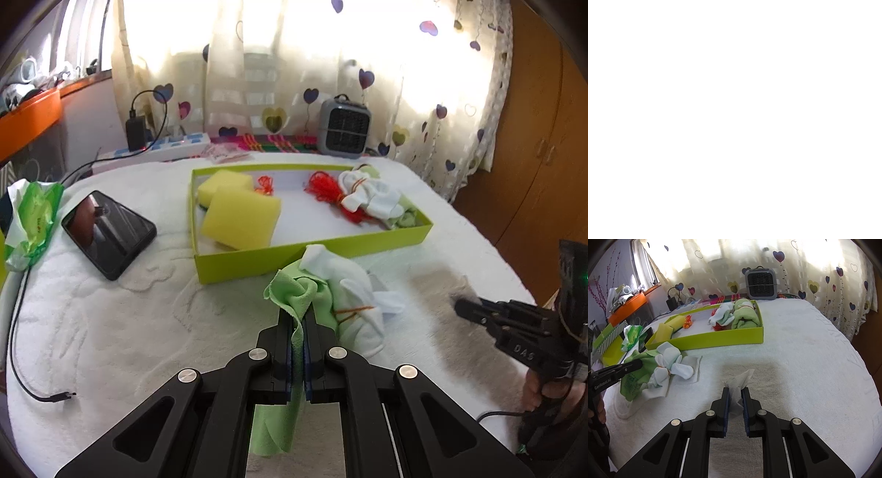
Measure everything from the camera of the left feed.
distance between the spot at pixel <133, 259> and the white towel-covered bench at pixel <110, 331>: 7.6 centimeters.
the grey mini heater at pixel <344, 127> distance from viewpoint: 42.4 centimeters.
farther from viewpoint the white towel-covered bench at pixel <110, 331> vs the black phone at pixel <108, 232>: The black phone.
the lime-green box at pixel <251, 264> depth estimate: 17.8 centimeters.
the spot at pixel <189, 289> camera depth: 17.5 centimeters.
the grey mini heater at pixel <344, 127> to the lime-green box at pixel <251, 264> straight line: 39.3 centimeters.
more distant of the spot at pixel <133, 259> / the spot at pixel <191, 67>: The spot at pixel <191, 67>.
